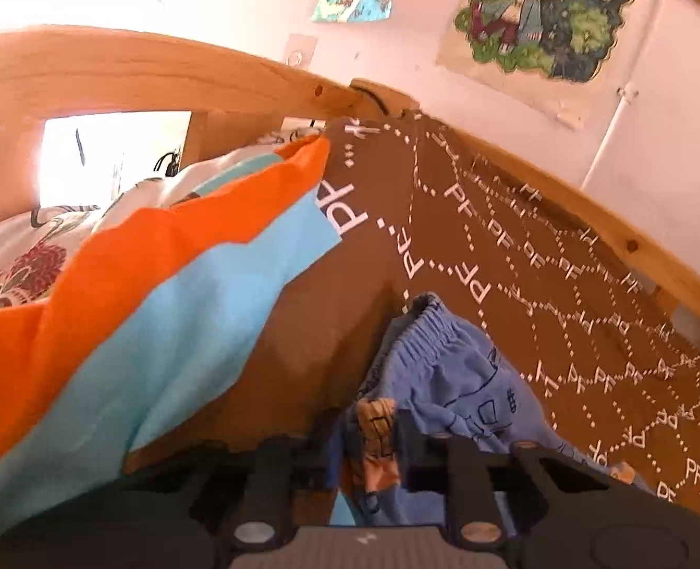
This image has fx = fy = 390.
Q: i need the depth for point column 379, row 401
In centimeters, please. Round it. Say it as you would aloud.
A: thirteen centimetres
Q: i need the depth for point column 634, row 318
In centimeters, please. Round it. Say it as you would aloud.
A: forty-two centimetres
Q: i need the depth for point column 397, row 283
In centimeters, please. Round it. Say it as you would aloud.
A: twenty-one centimetres
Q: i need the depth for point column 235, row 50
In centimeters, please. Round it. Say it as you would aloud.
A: twenty-six centimetres
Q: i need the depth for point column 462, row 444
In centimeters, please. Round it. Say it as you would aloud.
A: nine centimetres
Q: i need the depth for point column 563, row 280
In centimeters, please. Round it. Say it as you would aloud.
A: forty-one centimetres
